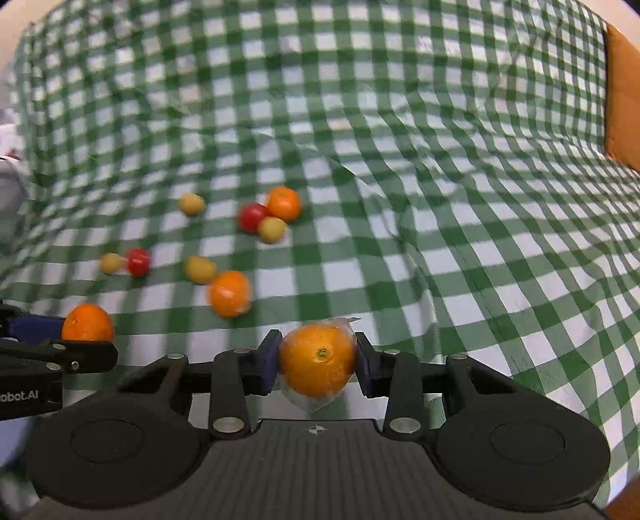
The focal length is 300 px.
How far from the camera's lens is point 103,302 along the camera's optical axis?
9.90 inches

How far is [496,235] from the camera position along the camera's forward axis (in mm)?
291

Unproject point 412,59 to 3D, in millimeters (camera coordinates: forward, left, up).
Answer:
(419, -167, 372)

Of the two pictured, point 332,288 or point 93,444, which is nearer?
point 93,444

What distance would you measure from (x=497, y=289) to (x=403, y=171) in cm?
19.4

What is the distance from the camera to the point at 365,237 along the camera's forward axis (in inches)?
11.64

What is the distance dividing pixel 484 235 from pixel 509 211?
0.239 feet

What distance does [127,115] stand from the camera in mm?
406

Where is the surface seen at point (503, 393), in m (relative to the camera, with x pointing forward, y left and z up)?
(0.068, -0.052, -0.036)

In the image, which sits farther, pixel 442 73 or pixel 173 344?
pixel 442 73

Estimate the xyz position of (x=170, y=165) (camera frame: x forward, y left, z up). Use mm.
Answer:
(412, 234, 162)

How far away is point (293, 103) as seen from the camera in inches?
17.76

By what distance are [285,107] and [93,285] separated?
39.5 cm

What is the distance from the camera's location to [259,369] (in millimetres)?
93

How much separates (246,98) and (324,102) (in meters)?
0.133

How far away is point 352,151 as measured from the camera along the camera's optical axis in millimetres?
409

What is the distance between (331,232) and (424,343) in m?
0.145

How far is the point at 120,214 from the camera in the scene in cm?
34.3

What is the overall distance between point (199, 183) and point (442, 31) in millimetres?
503

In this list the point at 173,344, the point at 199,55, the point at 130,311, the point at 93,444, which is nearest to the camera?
the point at 93,444

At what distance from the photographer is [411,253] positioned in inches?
10.88

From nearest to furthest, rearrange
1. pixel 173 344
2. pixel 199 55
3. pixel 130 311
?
pixel 173 344 → pixel 130 311 → pixel 199 55
